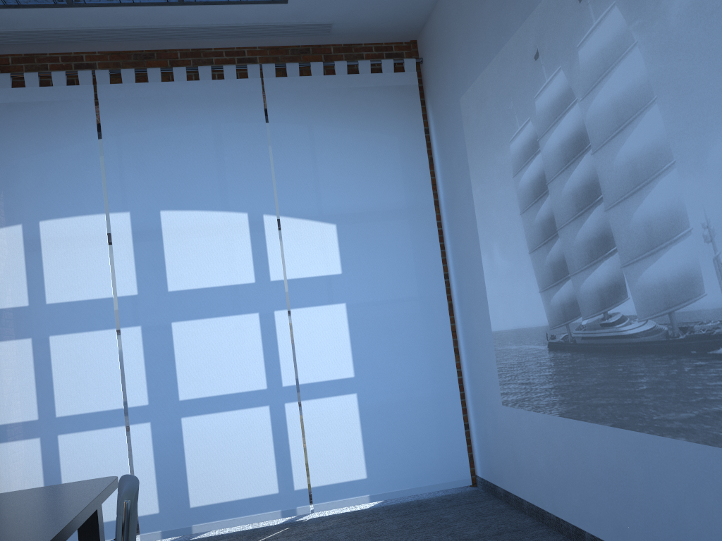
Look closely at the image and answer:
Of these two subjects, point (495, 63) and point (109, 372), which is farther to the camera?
point (109, 372)

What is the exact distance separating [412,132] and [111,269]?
289cm

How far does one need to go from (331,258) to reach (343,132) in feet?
3.62

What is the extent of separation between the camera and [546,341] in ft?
12.7

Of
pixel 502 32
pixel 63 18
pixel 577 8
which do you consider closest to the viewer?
pixel 577 8

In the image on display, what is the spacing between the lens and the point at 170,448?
16.0 ft

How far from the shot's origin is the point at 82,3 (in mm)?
4500

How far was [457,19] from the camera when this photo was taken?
4.68 m

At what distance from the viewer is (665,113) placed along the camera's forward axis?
8.59 feet

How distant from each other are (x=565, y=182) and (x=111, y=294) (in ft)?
11.4

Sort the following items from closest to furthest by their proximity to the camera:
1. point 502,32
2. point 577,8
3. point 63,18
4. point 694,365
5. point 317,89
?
point 694,365 < point 577,8 < point 502,32 < point 63,18 < point 317,89

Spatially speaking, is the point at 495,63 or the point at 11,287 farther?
the point at 11,287

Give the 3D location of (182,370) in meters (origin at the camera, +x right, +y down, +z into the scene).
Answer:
(-1.41, 0.60, 4.95)

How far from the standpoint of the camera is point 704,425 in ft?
8.50

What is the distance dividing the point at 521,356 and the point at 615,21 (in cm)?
216

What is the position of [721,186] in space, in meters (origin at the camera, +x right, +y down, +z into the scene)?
(1.36, -0.41, 2.36)

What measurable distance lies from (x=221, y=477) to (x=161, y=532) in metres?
0.59

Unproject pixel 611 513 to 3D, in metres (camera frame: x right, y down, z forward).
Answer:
(1.34, 1.17, 3.35)

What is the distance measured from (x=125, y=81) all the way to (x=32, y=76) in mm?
698

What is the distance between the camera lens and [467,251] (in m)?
4.99

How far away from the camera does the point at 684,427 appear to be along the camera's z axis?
2712mm

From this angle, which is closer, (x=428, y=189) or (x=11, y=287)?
(x=11, y=287)

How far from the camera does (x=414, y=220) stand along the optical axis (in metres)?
5.42
